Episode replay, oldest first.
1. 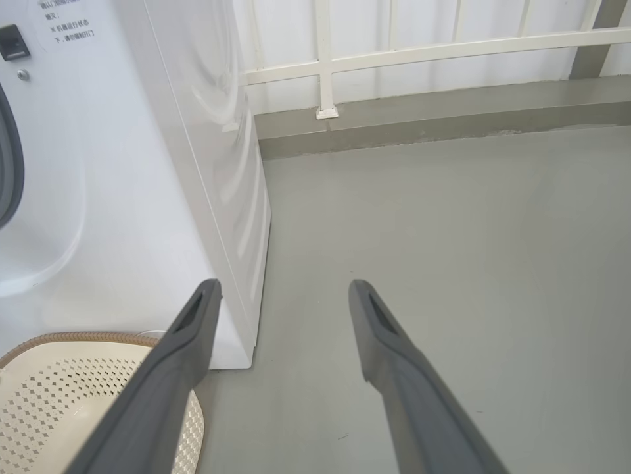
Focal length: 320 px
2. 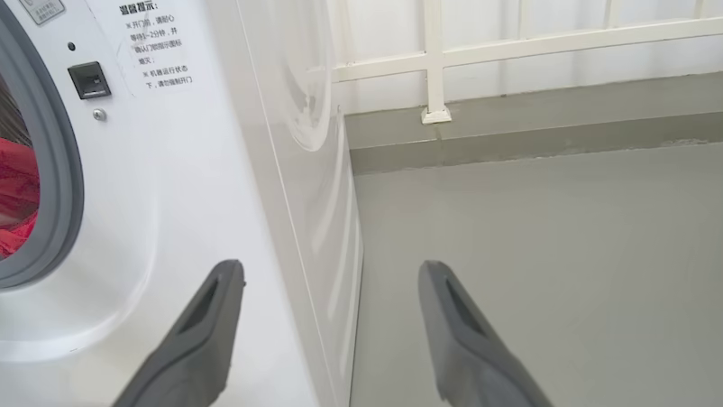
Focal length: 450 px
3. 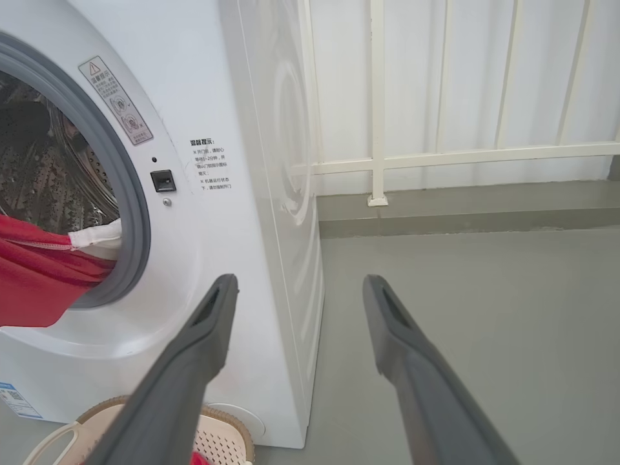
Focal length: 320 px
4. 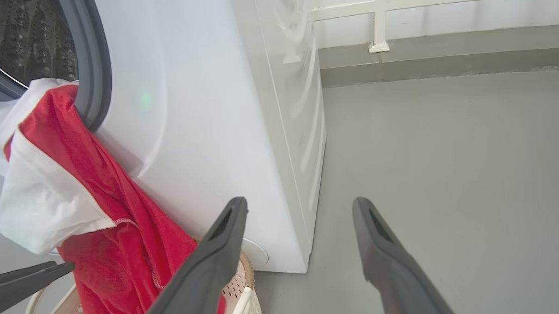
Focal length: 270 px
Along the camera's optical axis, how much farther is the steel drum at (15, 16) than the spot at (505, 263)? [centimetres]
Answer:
15.9 cm
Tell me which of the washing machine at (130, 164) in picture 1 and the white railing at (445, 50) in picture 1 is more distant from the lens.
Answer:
the white railing
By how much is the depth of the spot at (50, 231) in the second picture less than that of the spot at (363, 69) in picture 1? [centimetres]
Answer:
76.1 cm
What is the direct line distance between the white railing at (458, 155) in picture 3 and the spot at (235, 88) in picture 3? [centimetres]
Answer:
99.7 cm
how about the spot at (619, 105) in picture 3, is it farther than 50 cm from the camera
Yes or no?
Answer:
yes
